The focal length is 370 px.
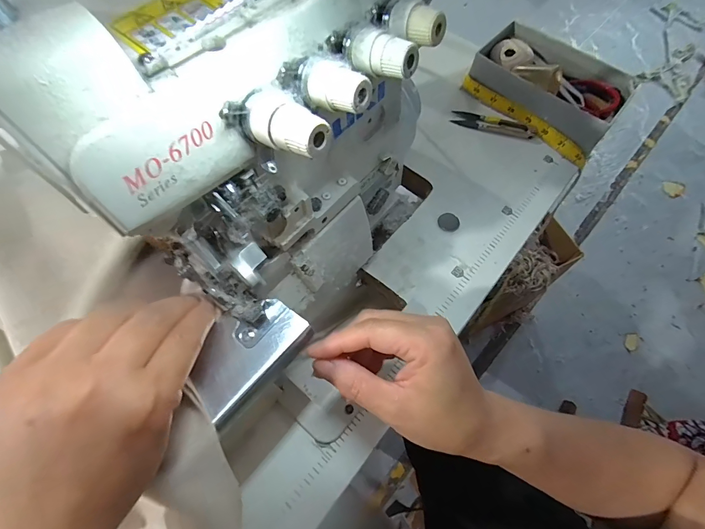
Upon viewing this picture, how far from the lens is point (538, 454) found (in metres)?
0.243

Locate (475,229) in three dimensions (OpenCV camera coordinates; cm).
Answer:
(13.1, -3.7, 38.1)

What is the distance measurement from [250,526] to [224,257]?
0.201 metres

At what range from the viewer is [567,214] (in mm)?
1292

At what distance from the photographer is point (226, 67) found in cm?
16.6

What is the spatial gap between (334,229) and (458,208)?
0.170 m

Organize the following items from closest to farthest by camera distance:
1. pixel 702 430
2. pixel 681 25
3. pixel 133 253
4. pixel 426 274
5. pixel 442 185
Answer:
1. pixel 133 253
2. pixel 426 274
3. pixel 442 185
4. pixel 702 430
5. pixel 681 25

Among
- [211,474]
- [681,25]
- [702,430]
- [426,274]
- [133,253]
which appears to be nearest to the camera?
[211,474]

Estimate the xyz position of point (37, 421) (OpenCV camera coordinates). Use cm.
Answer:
(-12.5, 6.3, 15.1)

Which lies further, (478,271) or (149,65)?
(478,271)

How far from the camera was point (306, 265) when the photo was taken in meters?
0.271

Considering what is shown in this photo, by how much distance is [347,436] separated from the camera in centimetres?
29.7

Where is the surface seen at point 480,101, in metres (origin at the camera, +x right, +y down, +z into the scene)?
(0.165, -0.210, 0.462)

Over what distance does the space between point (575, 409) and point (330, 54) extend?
1147mm

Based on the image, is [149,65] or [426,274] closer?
[149,65]

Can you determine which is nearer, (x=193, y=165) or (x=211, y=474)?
(x=193, y=165)

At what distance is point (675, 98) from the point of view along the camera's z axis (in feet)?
5.477

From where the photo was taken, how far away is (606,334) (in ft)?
3.557

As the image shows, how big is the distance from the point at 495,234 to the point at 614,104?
214mm

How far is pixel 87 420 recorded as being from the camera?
153mm

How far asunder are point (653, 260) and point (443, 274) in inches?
49.48

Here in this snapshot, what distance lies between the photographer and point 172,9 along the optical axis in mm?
169

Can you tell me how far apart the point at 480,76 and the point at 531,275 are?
1.636 feet
